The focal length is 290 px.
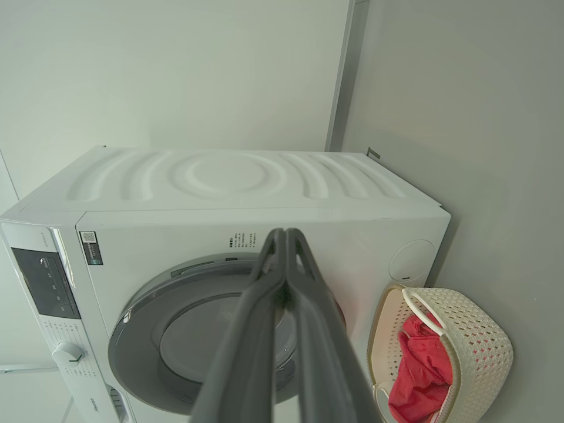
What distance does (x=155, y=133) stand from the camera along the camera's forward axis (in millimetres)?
975

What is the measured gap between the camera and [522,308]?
0.408 meters

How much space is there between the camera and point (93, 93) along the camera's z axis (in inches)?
34.99

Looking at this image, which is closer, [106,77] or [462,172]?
[462,172]

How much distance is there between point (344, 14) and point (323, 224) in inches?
31.14

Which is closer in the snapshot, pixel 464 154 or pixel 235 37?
pixel 464 154

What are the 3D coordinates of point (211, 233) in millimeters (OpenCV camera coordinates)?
(-111, 35, 451)

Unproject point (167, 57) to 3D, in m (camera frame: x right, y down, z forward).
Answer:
(-0.355, -0.476, 0.916)

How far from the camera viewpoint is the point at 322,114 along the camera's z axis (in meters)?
1.064

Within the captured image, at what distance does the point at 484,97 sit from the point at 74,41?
3.382 feet

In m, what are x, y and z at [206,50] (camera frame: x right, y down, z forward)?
(-0.237, -0.504, 0.931)

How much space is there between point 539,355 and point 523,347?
0.074ft

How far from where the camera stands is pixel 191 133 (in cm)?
101.4

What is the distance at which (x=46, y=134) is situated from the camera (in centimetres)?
90.5

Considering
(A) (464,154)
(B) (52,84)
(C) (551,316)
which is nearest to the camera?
(C) (551,316)

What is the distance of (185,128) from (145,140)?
13.8cm

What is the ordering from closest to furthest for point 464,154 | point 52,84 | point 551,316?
point 551,316 → point 464,154 → point 52,84

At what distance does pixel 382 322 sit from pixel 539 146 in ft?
1.309

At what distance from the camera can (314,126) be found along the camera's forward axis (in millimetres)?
1076

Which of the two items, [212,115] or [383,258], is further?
[212,115]

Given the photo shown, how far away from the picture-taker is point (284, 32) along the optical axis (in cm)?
93.8

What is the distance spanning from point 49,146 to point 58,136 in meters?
0.049

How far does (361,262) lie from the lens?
0.532 m
